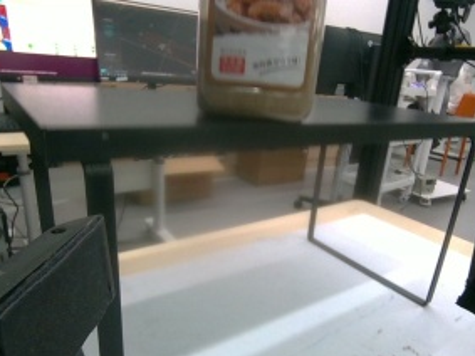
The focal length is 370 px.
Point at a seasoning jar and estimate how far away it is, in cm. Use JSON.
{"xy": [260, 36], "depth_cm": 18.9}
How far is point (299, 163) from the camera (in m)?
3.148
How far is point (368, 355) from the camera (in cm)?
34.9
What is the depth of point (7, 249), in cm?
138.2
